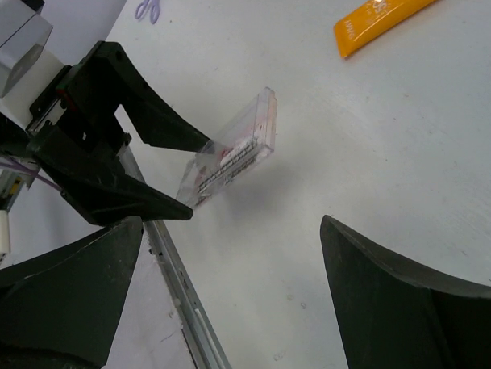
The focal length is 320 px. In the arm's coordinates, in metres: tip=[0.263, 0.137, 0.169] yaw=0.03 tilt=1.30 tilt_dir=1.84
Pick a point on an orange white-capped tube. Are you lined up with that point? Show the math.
Orange white-capped tube: at (392, 6)
Spot straight below the gripper: (355, 254)
Offset right in the image ≈ 0.063 m
Offset up in the image ≈ 0.206 m
Image right, in the arm's axes = (cos(yaw), sin(yaw)) = (cos(0.03), sin(0.03)) = (1.000, 0.030)
Image up, in the arm's axes = (-sin(yaw), cos(yaw)) = (-0.030, 1.000)
Move = offset right × image right + offset up × image up = 0.063 × (1.000, 0.030) + 0.206 × (-0.030, 1.000) = (0.057, 0.208) m
Target = tip + move = (0.263, 0.137) + (0.057, 0.208) = (0.320, 0.345) m
Distance to move = √(0.057² + 0.208²) = 0.216 m
Lined up (within 0.02 m)? 0.216 ≥ 0.02, so no
